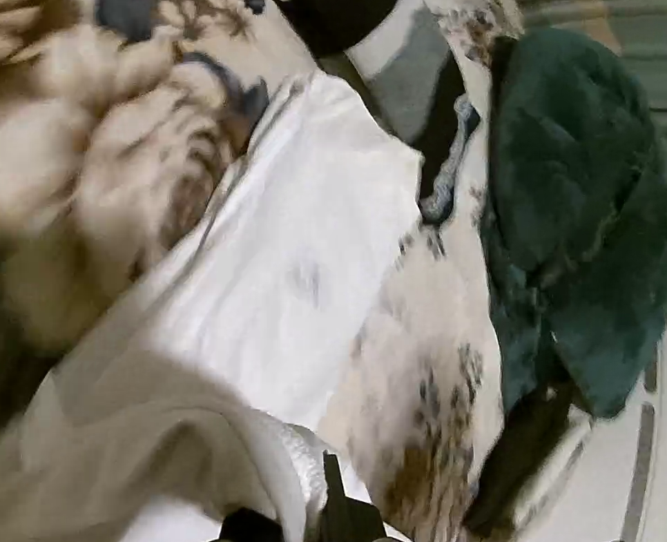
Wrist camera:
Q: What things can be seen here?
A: A white cloth, a dark green plush-looking cloth, beige patterned fabric, some black and grey cloth, and the tips of a black gripper.
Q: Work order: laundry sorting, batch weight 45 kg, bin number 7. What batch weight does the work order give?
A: 45 kg
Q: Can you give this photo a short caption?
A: Gripper over a pile of mixed fabrics
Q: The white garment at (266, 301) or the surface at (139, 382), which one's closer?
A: That's the surface at (139, 382).
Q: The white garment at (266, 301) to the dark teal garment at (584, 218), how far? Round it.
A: 63 centimetres
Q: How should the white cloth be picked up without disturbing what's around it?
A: Pinch just the white cloth and lift it slowly, so the fabric beneath isn't dragged along.
